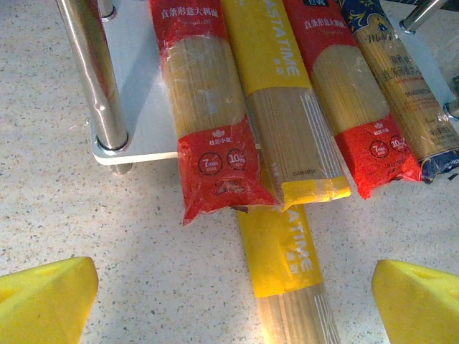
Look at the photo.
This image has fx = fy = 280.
To line the gripper up with the yellow PASTATIME pack near (262,39), it should move 3.1 cm to the right and 6.4 cm up.
Projected onto the approach axis, the distance from the fingertips to the straight yellow pack near (290,125) comes to 21.1 cm.
The along-axis distance from the fingertips to the red pack near (219,163) works out to 14.6 cm.
Relative to the end effector, the straight yellow pack near (290,125) falls on the right.
The forward offset of the yellow PASTATIME pack near (262,39) from the gripper's fingertips along the gripper's axis is 28.5 cm.
